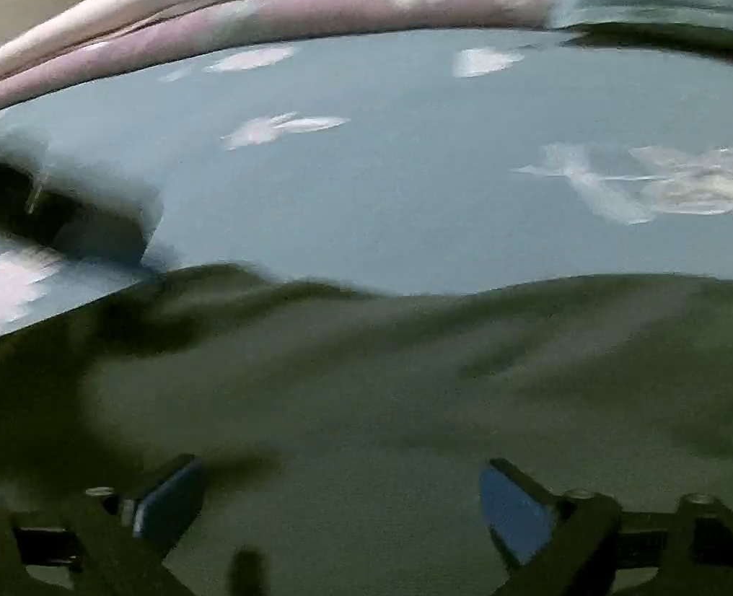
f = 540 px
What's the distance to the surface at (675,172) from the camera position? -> 35.2cm.
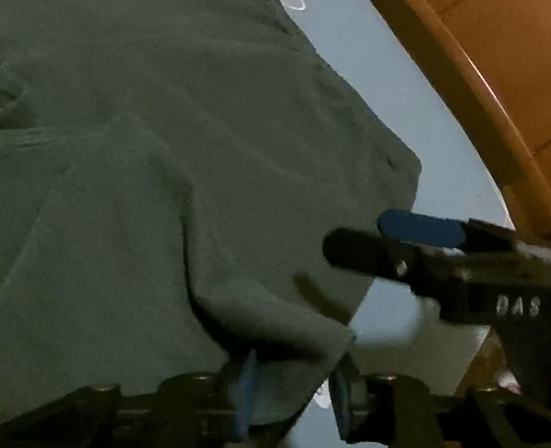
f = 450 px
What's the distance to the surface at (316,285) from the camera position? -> 24.1cm.
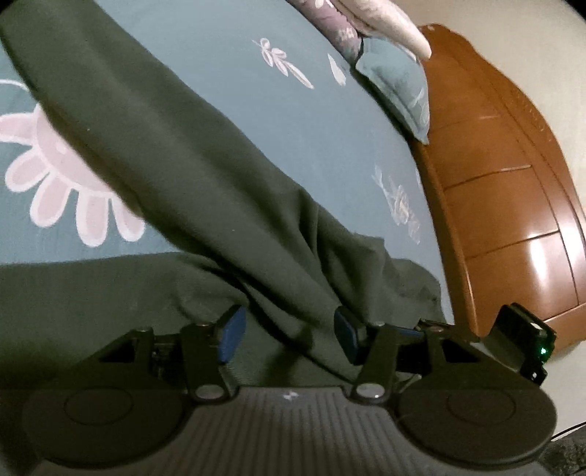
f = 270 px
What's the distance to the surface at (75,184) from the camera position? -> 11.2cm.
